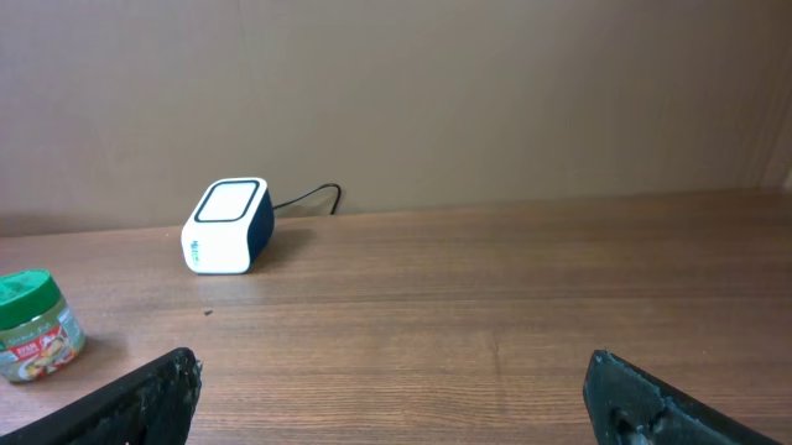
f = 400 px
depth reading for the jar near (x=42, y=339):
0.357m
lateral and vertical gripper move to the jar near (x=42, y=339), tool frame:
0.315m left, 0.173m down
